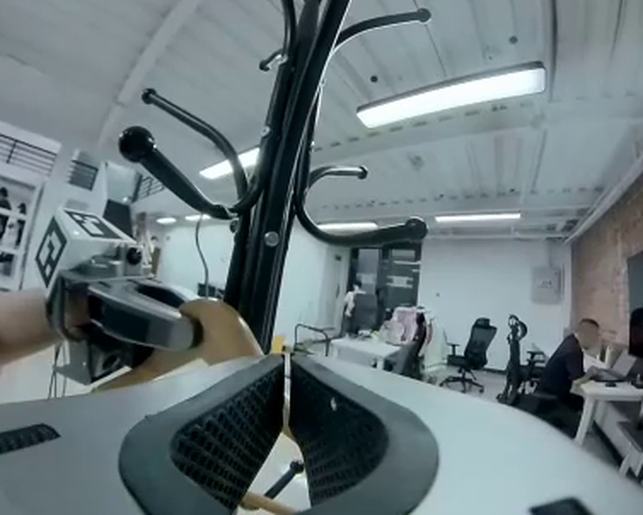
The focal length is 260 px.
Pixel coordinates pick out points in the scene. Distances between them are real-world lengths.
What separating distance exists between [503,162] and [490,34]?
179.7 centimetres

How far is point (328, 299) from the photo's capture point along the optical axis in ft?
17.002

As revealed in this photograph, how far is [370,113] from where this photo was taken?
5.222 ft

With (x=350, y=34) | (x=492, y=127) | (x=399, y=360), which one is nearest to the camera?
(x=350, y=34)

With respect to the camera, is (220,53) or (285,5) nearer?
(285,5)

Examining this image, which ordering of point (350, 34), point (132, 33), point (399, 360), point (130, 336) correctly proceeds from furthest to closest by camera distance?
point (399, 360) > point (132, 33) > point (350, 34) > point (130, 336)

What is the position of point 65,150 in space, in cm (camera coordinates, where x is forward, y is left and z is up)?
(233.4, 352.9, 143.2)

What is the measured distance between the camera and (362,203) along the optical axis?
4.710 m

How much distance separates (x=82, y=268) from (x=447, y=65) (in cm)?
217.7

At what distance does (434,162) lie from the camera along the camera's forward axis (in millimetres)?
2888

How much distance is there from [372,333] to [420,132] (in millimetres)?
2299

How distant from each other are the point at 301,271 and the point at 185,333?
15.322 feet

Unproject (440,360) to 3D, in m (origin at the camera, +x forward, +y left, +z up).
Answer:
(2.463, -1.206, -1.038)

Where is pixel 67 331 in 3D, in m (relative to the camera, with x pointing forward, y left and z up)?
(0.151, 0.208, -0.069)

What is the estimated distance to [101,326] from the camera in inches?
6.06

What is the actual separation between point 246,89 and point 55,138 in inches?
120.67

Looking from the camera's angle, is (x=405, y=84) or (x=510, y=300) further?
(x=510, y=300)

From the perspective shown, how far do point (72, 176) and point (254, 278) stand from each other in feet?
21.499

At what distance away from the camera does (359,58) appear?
1.535 metres

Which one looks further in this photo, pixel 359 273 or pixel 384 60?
pixel 359 273

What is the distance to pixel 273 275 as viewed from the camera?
210 millimetres

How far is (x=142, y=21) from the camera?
1.100 metres

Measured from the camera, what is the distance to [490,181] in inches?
121.84
